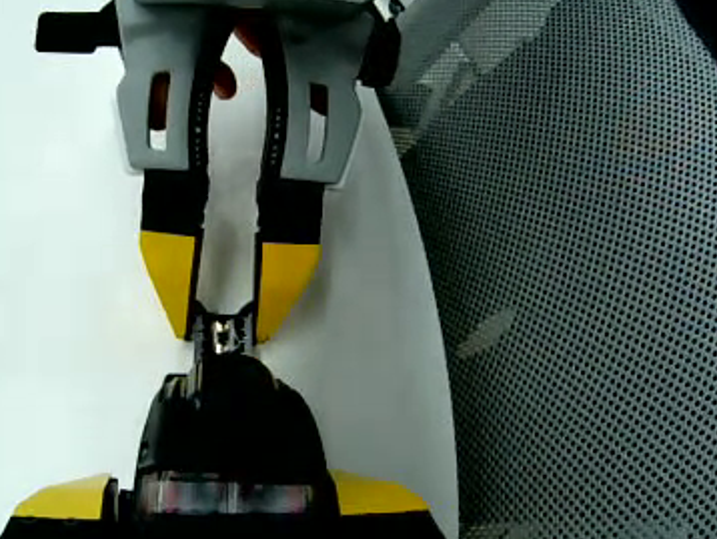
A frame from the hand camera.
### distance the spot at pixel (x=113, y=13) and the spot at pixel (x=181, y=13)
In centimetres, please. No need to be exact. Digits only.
3

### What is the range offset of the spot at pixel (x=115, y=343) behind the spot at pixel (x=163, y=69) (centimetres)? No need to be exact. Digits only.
3

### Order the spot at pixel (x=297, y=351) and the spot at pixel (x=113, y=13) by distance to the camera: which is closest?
spot at pixel (x=113, y=13)

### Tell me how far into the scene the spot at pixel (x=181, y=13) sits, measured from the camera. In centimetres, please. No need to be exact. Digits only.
12

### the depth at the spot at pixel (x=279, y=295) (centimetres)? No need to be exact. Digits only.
16

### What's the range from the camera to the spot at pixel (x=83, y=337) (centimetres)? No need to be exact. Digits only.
15

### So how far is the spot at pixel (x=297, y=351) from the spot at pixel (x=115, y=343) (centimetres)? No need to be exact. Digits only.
8

